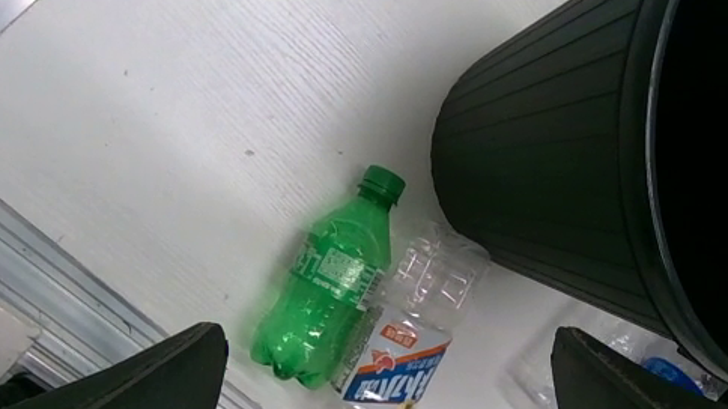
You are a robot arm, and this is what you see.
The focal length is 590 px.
The breadth of the bottle at (343, 262) is about 2 inches.
At its longest, the bottle at (343, 262) measures roughly 6 inches.
